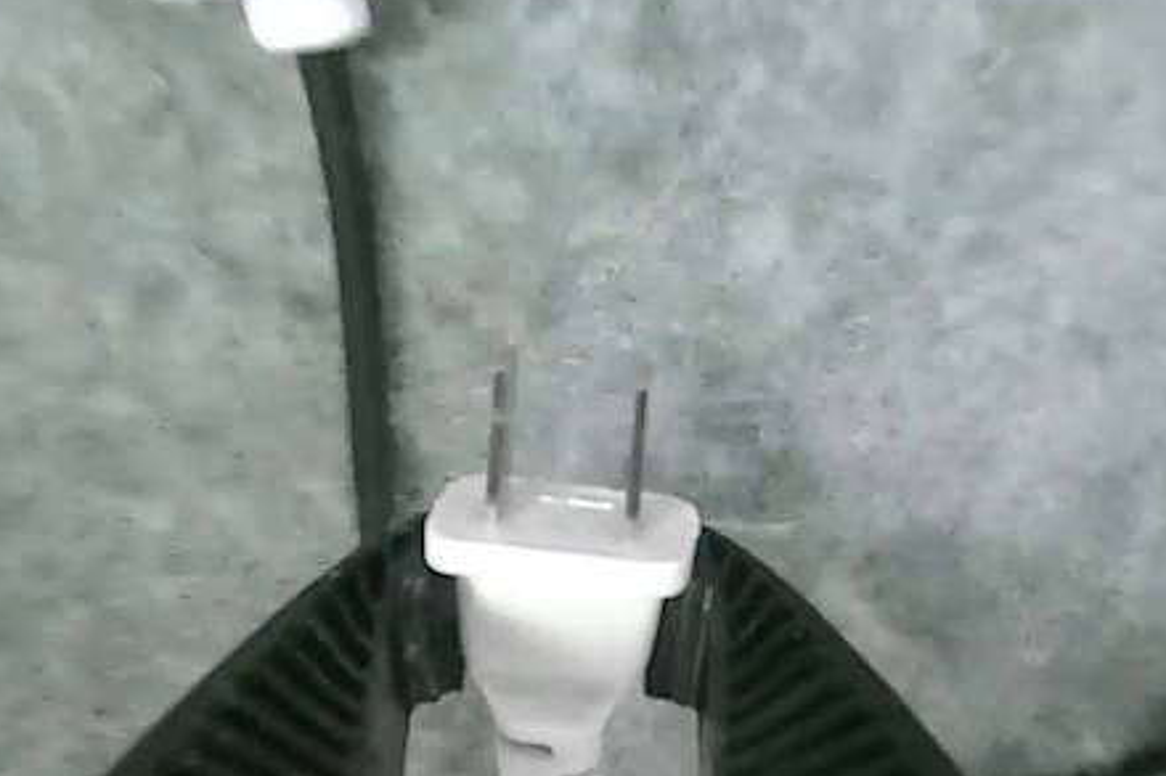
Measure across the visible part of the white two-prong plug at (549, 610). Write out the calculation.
True span ≈ 2.4 cm
Endpoints: (427, 563), (649, 650)
Apparent span = √((649 - 427)² + (650 - 563)²) = 238 px
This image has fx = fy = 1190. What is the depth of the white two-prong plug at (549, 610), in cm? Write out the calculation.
Depth = focal length × true span / apparent span = 1190 × 2.4 / 238 = 12.0 cm
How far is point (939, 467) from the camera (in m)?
0.14
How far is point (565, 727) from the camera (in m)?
0.12
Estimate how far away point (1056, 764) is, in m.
0.17
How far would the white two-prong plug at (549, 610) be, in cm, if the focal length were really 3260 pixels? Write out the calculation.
Depth = focal length × true span / apparent span = 3260 × 2.4 / 238 = 32.9 cm
